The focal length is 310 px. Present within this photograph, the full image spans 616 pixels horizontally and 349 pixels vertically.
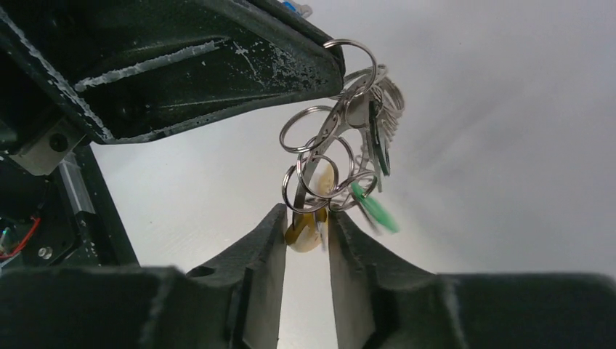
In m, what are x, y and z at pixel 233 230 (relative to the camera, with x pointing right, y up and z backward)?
(-0.078, -0.056, -0.315)

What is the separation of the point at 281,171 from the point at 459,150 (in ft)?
0.563

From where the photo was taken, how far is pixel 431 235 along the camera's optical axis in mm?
265

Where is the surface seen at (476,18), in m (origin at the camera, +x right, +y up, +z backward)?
(0.175, 0.165, -0.326)

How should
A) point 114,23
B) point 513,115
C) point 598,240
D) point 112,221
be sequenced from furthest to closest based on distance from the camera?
point 112,221 → point 513,115 → point 598,240 → point 114,23

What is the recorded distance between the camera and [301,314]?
10.62 inches

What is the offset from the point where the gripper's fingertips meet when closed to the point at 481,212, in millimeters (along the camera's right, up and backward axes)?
(146, -15, -111)

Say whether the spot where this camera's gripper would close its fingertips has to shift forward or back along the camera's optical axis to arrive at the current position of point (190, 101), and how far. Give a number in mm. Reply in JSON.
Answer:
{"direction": "back", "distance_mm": 44}

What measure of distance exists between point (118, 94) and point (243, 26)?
50 millimetres

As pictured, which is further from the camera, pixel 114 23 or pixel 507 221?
pixel 507 221

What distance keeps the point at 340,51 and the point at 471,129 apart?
23.6cm

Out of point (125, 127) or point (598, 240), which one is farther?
point (598, 240)

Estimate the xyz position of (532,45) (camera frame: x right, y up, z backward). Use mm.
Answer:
(215, 126, -300)

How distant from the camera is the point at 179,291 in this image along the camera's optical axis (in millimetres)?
35

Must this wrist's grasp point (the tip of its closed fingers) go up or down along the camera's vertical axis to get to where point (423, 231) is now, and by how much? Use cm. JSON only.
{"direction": "down", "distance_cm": 3.2}

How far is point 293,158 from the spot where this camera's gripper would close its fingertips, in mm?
180

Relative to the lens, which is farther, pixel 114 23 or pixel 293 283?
pixel 293 283

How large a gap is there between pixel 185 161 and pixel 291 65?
0.995ft

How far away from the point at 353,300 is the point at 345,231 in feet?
0.117

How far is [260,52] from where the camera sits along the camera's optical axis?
0.293ft

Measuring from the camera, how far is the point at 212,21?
8.4 cm

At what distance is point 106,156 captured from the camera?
1.301 feet

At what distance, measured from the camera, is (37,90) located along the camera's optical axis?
9.8 centimetres

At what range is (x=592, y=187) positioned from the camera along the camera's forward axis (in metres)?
0.246

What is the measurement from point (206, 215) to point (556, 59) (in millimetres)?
373

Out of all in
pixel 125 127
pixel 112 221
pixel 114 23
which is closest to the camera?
pixel 114 23

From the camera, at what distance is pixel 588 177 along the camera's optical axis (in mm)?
249
